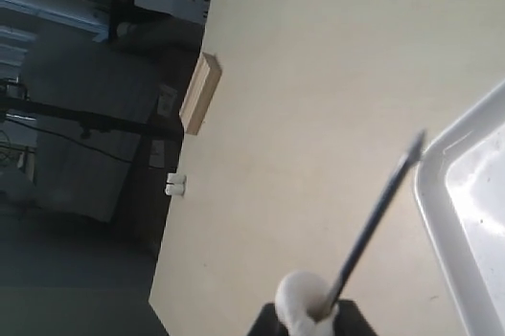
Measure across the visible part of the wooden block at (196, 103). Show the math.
Actual size ≈ 12.2 cm
Opposite edges: (186, 133), (213, 55)
Size in the image = √((213 − 186)² + (133 − 55)²) = 83 px
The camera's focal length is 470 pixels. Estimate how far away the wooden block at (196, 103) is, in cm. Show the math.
Distance from the camera = focal length × actual size ÷ size in the image = 470 × 12.2 ÷ 83 = 69.1 cm
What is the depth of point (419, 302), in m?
0.309
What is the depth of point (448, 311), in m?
0.288
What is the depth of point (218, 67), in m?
0.684
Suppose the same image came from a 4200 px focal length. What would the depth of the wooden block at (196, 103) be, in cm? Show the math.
Distance from the camera = focal length × actual size ÷ size in the image = 4200 × 12.2 ÷ 83 = 617.3 cm
